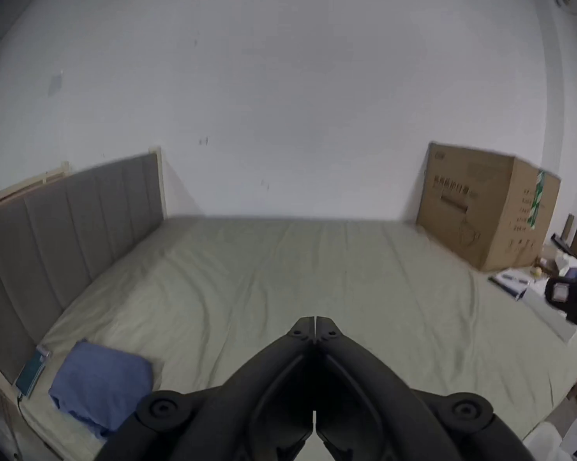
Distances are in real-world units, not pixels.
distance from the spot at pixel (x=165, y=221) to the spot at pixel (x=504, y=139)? As the crow flies, the spot at pixel (x=165, y=221) to the spot at pixel (x=504, y=139) is 224.7 centimeters.
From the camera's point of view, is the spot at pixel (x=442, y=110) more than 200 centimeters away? no
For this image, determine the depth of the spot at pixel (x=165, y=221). Looking through the camera, the spot at pixel (x=165, y=221) is about 111.2 centimeters away.
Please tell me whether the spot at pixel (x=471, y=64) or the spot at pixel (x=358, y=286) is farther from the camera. Out of the spot at pixel (x=471, y=64) and the spot at pixel (x=358, y=286), the one further from the camera is the spot at pixel (x=471, y=64).
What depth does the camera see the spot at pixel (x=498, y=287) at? The depth at the spot at pixel (x=498, y=287) is 55.5 centimeters.
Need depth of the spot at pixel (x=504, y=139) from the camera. The range from the camera to the spot at pixel (x=504, y=139) is 94.0 centimeters.
